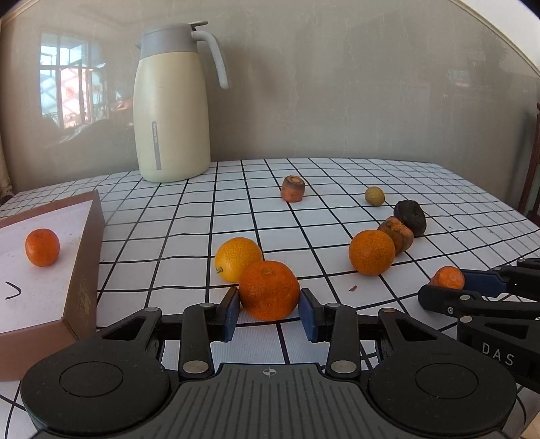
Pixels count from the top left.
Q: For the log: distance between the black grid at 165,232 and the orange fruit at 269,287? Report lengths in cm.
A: Best guess: 16.4 centimetres.
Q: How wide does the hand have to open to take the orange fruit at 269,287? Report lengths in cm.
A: About 3.5 centimetres across.
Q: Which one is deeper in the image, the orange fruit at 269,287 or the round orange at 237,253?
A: Probably the round orange.
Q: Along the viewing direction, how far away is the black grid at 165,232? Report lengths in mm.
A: About 254 millimetres.
